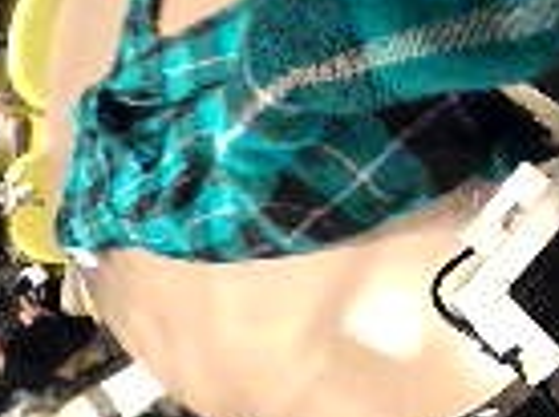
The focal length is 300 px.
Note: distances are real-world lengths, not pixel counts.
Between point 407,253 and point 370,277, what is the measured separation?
3.4 cm

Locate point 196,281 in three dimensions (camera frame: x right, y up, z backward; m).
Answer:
(-0.092, -0.078, -0.331)

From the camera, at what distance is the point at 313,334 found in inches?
9.75

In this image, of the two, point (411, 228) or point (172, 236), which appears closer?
point (411, 228)

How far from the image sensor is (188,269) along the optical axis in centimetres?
33.6

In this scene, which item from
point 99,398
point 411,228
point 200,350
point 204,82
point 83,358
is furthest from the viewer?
point 83,358

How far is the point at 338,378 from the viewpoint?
0.795ft

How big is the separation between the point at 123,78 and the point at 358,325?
0.327 m

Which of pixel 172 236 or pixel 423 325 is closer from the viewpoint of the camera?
pixel 423 325

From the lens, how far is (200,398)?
40.1 centimetres

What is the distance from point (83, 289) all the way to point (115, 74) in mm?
1742

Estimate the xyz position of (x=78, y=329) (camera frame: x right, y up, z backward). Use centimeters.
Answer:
(-111.2, -63.7, -147.4)

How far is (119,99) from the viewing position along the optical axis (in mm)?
273

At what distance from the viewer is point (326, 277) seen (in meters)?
0.229

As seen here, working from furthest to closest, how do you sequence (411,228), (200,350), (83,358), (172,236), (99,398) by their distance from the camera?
(83,358)
(99,398)
(200,350)
(172,236)
(411,228)

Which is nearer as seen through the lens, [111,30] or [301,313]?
[301,313]

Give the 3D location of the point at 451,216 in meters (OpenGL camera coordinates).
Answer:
(0.103, -0.005, -0.165)

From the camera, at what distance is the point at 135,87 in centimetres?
28.2

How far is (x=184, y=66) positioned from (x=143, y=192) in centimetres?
12.9

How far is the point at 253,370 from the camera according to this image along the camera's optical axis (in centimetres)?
30.9

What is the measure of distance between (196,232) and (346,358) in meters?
0.164

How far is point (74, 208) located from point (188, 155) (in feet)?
0.797

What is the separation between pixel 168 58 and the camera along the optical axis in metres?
0.249
